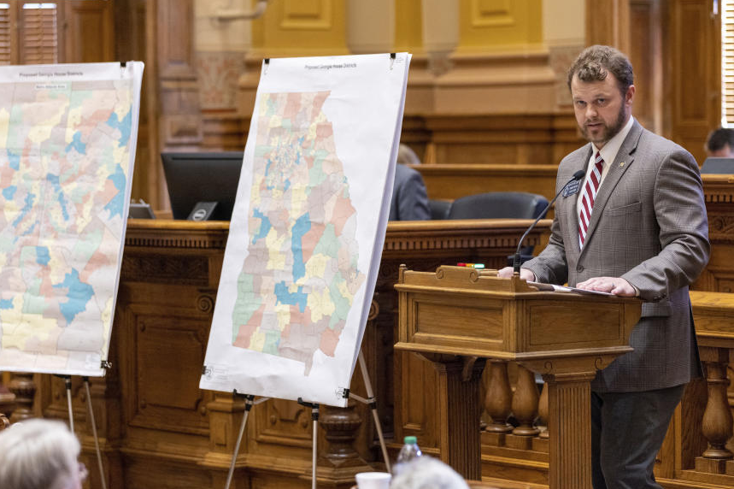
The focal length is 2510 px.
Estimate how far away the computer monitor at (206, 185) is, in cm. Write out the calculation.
Endpoints: (160, 155), (243, 155)
Actual size ≈ 31.0 cm
Size in pixels = 243 − 160 = 83 px
Distance = focal length × actual size ÷ size in pixels = 2510 × 31.0 ÷ 83 = 937.5 cm
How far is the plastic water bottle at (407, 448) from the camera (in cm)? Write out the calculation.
Endpoints: (408, 435), (408, 461)
Actual size ≈ 5.0 cm
Size in pixels = 461 − 435 = 26 px
Distance = focal length × actual size ÷ size in pixels = 2510 × 5.0 ÷ 26 = 482.7 cm
